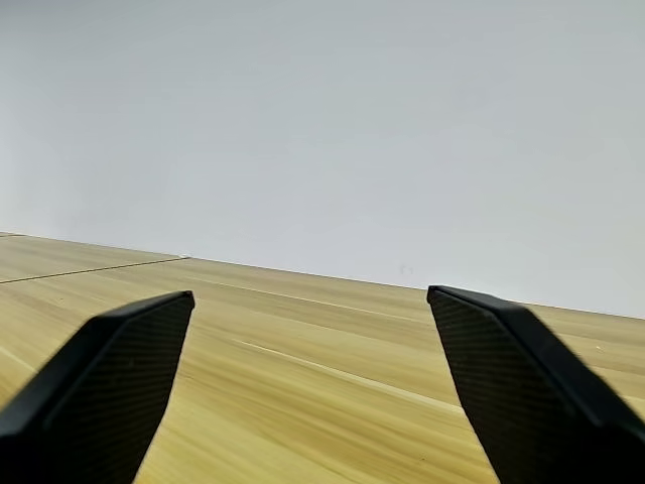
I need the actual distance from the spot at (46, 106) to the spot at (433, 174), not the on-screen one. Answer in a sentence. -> From the spot at (46, 106) to the spot at (433, 174) it is 1210 mm.
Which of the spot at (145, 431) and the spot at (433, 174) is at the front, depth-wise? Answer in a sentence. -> The nearer to the camera, of the spot at (145, 431) and the spot at (433, 174), is the spot at (145, 431).
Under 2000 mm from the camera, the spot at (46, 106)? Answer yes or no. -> Yes
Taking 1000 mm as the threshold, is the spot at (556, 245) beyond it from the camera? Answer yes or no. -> No
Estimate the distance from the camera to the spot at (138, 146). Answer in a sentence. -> Along the camera's viewing axis, the spot at (138, 146) is 888 mm out.
